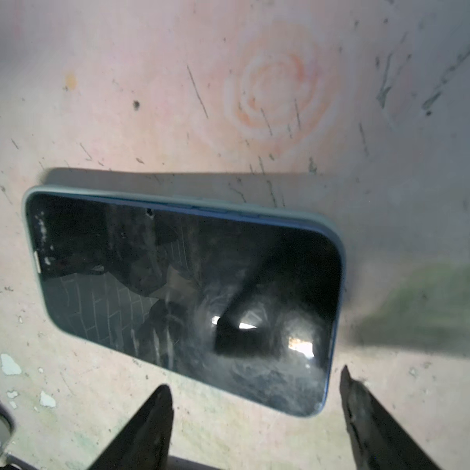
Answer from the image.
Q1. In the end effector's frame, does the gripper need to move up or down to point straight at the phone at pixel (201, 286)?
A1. up

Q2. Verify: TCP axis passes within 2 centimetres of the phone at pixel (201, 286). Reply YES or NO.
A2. NO

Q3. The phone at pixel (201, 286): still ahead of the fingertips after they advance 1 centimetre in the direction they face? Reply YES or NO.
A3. YES

